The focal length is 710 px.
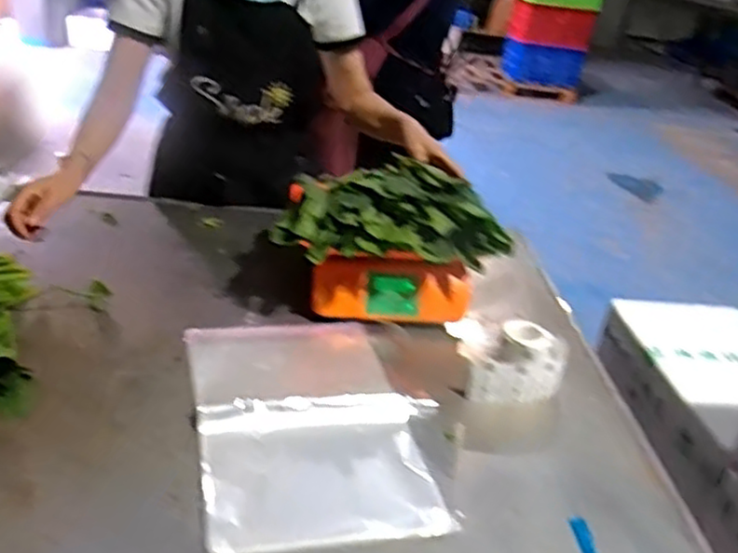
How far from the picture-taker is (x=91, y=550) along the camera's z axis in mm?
642

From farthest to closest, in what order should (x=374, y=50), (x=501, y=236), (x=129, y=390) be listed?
1. (x=374, y=50)
2. (x=501, y=236)
3. (x=129, y=390)

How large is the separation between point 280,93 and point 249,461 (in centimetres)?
70.8

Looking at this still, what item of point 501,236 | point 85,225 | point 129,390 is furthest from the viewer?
point 85,225

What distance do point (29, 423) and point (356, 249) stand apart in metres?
0.45

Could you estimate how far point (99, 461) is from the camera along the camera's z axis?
750mm

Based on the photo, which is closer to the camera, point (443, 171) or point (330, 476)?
point (330, 476)

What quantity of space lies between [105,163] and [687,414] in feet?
3.57

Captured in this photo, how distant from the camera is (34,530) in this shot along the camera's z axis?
2.161ft

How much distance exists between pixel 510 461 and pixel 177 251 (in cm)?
64.9

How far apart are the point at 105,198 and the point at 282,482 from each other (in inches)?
30.95

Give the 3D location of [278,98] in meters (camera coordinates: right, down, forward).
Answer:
(-0.160, -0.314, 1.239)

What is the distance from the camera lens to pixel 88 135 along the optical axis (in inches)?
47.27

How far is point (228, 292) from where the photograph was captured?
3.545 ft

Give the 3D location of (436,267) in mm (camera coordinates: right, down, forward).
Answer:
(101, -13, 1059)

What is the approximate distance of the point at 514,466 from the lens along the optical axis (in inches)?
32.57

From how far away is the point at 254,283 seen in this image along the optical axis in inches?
43.95

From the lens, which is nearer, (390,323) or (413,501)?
(413,501)

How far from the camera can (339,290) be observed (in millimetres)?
1024

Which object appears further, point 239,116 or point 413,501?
point 239,116

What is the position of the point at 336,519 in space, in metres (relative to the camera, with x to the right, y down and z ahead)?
(-0.033, 0.251, 0.729)

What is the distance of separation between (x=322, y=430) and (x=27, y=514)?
310mm

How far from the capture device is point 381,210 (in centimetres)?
99.6
